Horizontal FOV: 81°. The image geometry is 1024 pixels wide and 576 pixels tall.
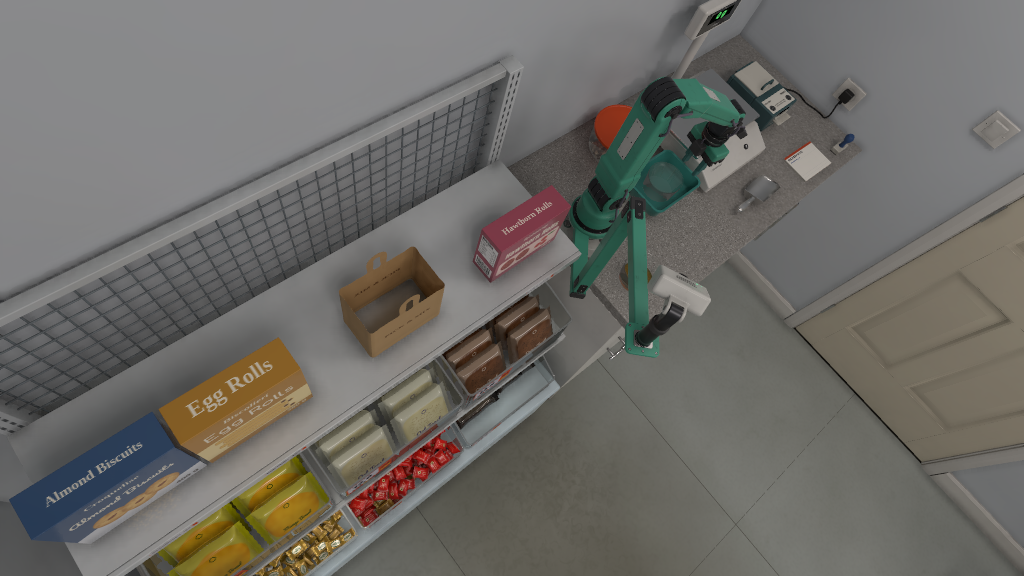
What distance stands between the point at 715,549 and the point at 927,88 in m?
1.788

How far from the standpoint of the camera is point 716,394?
103.63 inches

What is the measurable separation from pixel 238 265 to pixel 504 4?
29.23 inches

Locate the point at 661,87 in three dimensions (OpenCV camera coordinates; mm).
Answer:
(305, -409, 1225)

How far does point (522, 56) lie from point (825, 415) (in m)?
2.211

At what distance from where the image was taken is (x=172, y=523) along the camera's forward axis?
1109 mm

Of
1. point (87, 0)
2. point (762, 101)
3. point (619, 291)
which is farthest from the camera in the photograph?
point (762, 101)

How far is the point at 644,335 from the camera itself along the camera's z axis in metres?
1.045

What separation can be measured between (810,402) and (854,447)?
25.9 cm

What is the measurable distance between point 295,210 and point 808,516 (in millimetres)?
2358

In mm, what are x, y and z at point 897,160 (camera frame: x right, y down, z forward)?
(1321, -437, 2057)

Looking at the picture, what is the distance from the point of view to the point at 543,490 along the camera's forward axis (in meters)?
2.326

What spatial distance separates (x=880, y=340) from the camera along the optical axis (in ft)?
8.234

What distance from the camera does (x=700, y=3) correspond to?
5.860 ft

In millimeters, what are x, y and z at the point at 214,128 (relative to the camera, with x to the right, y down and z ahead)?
(-458, -246, 925)

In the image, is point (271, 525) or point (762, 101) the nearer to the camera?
point (271, 525)

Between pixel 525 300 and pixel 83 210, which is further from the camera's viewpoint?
pixel 525 300

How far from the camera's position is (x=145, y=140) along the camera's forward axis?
857 mm

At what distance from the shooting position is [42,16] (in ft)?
2.103

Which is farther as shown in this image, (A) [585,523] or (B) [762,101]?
(A) [585,523]

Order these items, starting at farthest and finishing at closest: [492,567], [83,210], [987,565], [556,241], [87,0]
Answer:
[987,565] > [492,567] > [556,241] > [83,210] > [87,0]

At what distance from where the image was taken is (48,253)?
905mm

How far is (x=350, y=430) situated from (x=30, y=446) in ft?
2.028
